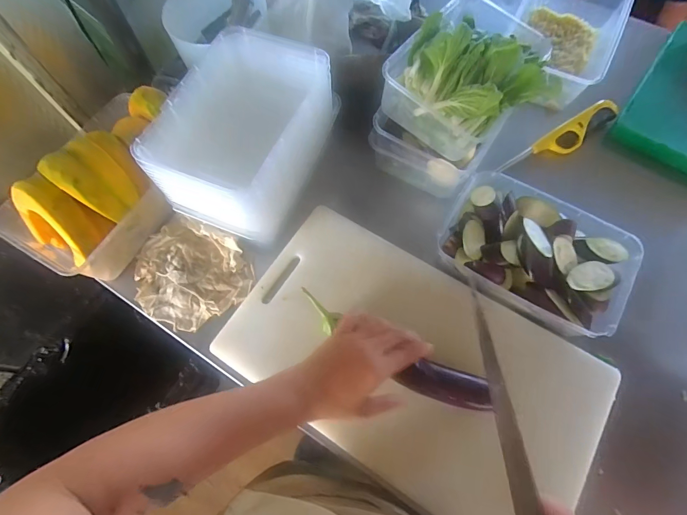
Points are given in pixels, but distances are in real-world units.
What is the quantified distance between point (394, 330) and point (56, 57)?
0.57 m

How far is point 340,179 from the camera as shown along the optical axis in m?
0.61

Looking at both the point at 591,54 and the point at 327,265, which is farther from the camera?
the point at 591,54

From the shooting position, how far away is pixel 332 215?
53.6cm

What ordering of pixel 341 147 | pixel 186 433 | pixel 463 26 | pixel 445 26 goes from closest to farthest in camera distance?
pixel 186 433 < pixel 463 26 < pixel 445 26 < pixel 341 147

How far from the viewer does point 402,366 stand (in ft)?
1.26

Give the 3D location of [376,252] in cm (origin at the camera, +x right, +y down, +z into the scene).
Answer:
(4.5, -0.7, 51.0)

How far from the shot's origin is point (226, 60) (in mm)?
474

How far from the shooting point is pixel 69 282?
766 millimetres

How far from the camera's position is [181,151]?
44.5 centimetres

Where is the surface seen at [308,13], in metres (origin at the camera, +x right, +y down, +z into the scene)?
(-0.052, -0.361, 0.551)

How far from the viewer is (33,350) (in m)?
0.76

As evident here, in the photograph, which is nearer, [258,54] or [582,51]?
[258,54]

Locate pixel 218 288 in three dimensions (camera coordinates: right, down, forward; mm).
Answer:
(-168, 41, 501)

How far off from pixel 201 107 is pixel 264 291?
0.24 m

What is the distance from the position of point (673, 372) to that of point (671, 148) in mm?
335

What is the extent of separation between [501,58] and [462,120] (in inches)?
3.25

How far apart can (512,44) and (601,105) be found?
26.9cm

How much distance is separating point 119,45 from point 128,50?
19mm

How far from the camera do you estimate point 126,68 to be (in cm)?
62.7

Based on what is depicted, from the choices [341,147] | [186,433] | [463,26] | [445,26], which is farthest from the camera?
[341,147]

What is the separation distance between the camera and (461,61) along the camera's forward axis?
0.44 metres

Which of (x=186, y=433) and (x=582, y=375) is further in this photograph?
(x=582, y=375)
